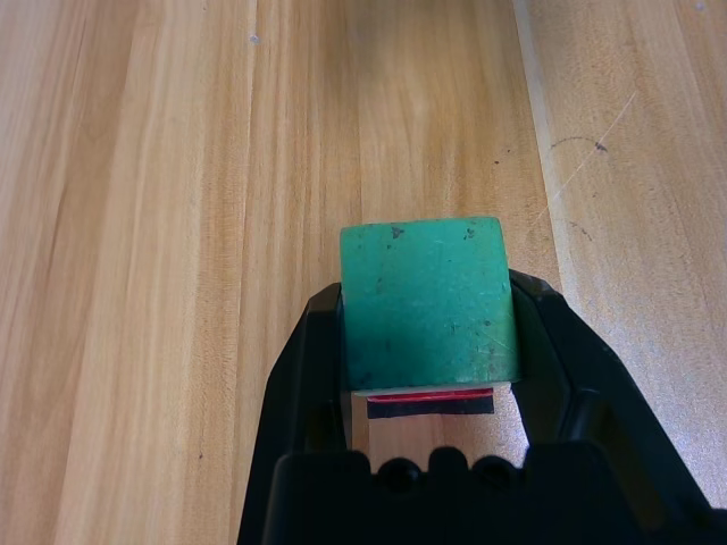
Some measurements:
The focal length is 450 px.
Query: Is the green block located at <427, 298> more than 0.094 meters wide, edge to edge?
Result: No.
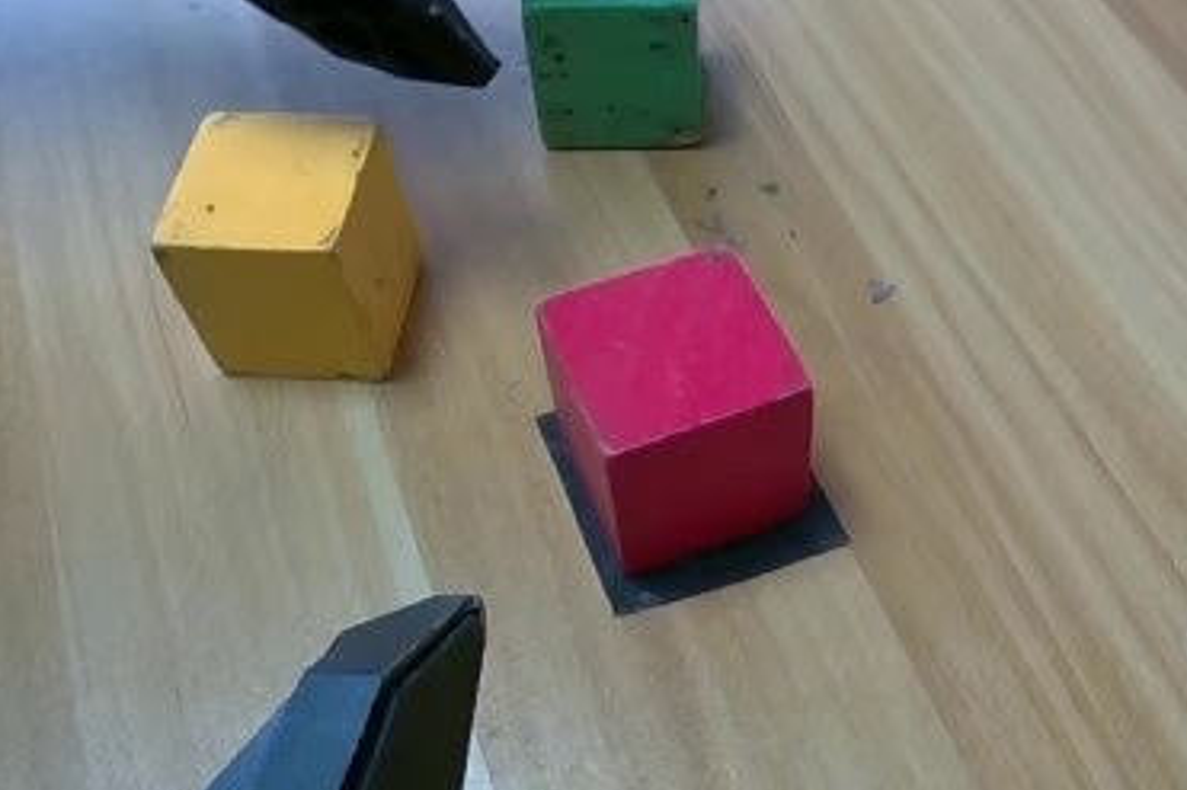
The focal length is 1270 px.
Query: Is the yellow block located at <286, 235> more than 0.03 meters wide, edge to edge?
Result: Yes.
